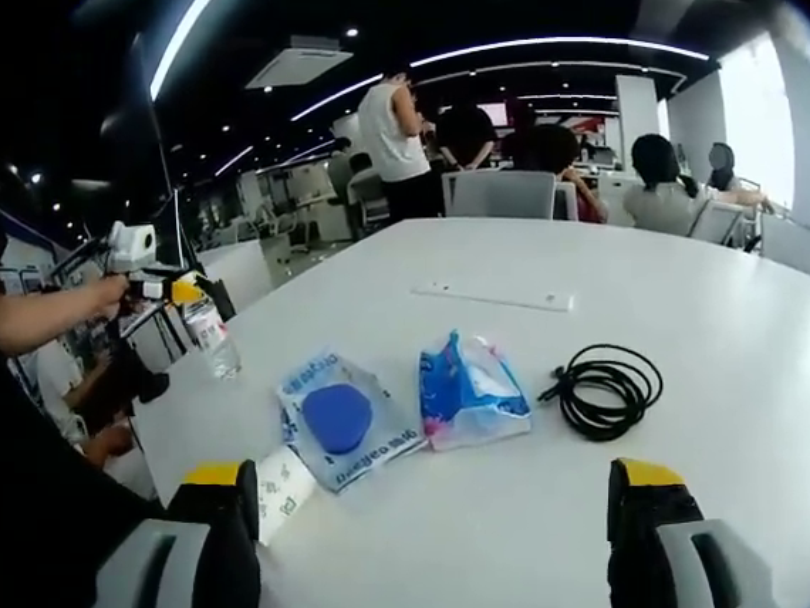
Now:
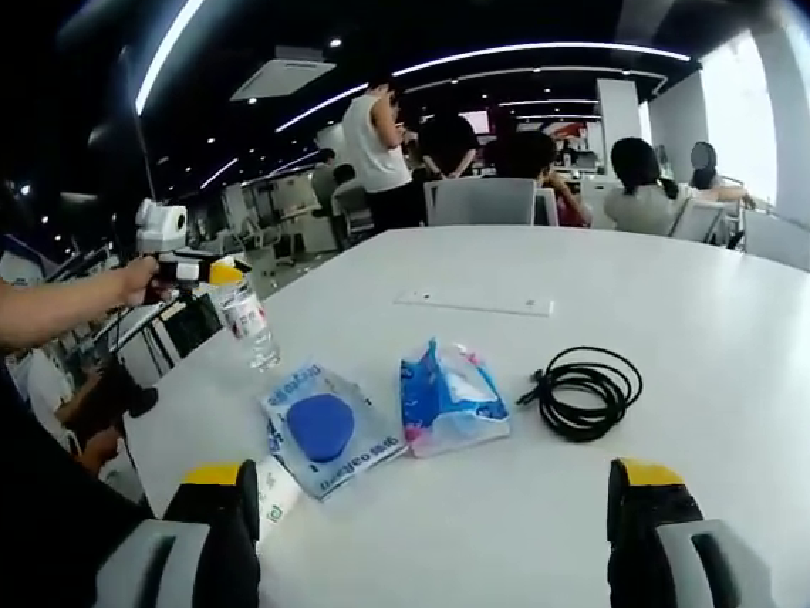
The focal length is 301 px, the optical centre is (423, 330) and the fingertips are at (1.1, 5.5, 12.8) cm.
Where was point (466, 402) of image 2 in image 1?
[489, 397]
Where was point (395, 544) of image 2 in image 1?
[411, 540]
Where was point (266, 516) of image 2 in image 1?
[279, 509]
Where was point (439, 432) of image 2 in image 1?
[460, 426]
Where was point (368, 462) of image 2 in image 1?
[386, 455]
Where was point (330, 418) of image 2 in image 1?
[346, 409]
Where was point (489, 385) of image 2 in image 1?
[511, 380]
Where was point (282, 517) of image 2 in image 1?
[295, 510]
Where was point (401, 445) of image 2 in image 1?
[420, 439]
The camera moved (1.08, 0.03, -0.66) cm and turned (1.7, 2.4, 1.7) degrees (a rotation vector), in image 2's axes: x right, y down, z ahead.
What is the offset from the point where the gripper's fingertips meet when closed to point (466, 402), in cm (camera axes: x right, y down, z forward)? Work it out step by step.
In image 1: (489, 397)
Lens distortion: too large to triangulate
Depth by eye ≈ 27.6 cm
Right of the camera ≈ 4.1 cm
Down from the camera ≈ 6.8 cm
From the fingertips = (right, down, depth) - fingertips = (4.1, 6.8, 27.6) - (1.1, 5.5, 12.8) = (3.0, 1.3, 14.8) cm
If I closed now, would that point be between the fingertips? no
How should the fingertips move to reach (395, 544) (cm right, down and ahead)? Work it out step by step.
In image 1: (411, 540)
Lens distortion: too large to triangulate
Depth by eye ≈ 20.9 cm
Right of the camera ≈ -2.4 cm
Down from the camera ≈ 18.4 cm
From the fingertips = (right, down, depth) - fingertips = (-2.4, 18.4, 20.9) - (1.1, 5.5, 12.8) = (-3.5, 12.9, 8.1) cm
If I closed now, would that point be between the fingertips? no
